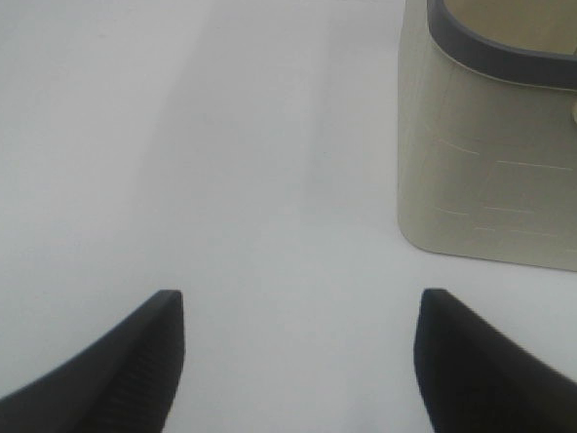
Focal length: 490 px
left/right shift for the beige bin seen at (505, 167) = right: 14.3 centimetres
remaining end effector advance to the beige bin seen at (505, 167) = 21.2 centimetres
